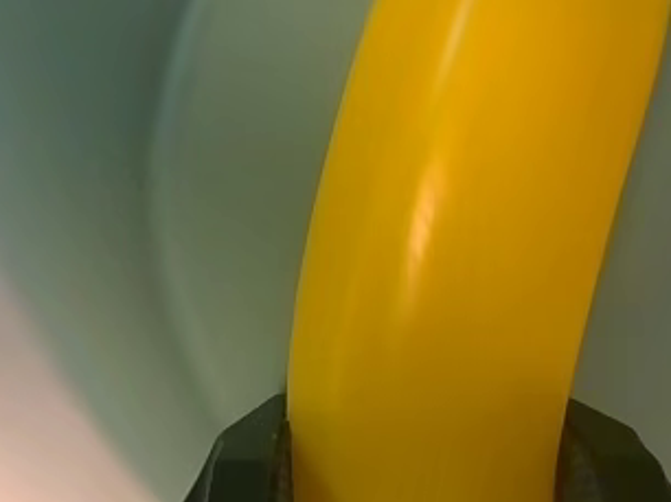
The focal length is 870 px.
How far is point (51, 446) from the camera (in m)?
0.141
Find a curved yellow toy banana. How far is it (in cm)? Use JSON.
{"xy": [498, 93], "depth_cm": 9.9}
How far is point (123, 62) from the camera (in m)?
0.117
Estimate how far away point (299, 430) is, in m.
0.120
